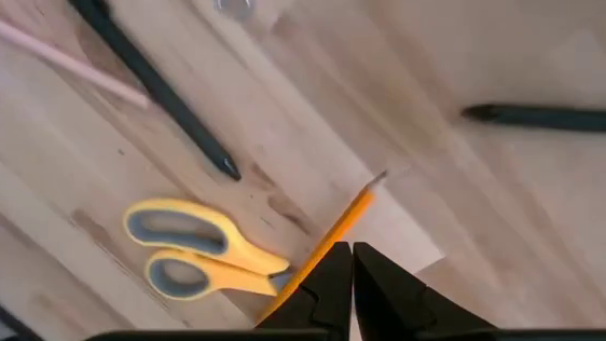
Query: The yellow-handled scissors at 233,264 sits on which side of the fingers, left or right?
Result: left
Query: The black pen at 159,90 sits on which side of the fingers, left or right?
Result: left
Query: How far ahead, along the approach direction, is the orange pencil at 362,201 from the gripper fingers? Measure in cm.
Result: 6.8 cm
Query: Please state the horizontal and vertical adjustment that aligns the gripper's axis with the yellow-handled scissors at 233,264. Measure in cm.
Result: 6.5 cm left, 5.9 cm down
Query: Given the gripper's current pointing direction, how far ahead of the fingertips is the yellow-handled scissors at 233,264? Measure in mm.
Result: 88 mm
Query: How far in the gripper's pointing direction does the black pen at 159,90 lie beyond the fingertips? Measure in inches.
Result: 3.4 in
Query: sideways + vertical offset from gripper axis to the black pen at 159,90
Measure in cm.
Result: 9.2 cm left, 4.4 cm up
